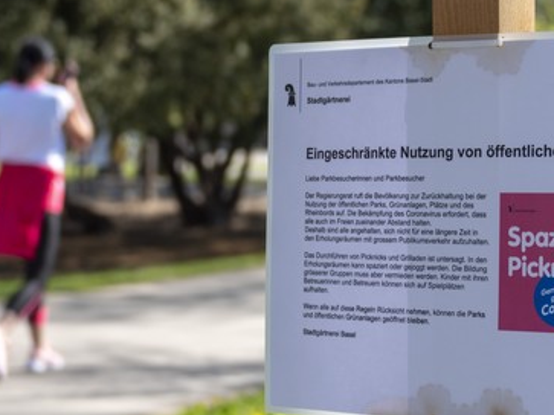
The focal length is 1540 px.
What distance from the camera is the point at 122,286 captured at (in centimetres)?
1377

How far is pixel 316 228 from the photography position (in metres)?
3.10

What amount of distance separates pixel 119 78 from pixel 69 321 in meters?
5.89

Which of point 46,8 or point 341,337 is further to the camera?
point 46,8

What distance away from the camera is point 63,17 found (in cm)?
1646

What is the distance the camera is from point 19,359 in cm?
884

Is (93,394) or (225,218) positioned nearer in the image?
(93,394)

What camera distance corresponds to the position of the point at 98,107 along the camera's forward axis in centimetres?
1621

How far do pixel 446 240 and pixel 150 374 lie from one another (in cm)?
565

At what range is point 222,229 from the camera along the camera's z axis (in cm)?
2488

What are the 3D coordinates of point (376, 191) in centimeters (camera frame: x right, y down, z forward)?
(19, -3, 302)

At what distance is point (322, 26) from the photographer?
64.6 ft

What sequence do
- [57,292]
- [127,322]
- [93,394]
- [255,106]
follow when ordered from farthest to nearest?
1. [255,106]
2. [57,292]
3. [127,322]
4. [93,394]

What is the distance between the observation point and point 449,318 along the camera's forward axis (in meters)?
2.94

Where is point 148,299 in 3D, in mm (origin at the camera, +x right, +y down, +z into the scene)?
(-1047, 754, 12557)

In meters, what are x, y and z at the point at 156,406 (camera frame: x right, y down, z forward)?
(-0.58, 0.96, 7.42)

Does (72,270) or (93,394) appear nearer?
(93,394)

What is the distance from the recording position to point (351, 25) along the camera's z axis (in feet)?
70.5

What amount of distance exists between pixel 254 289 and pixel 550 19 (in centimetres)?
451

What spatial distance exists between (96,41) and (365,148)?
1397cm

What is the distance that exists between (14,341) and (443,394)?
7.12 m

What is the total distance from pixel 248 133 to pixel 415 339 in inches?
828

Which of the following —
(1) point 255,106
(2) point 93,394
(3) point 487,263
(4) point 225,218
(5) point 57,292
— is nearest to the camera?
(3) point 487,263
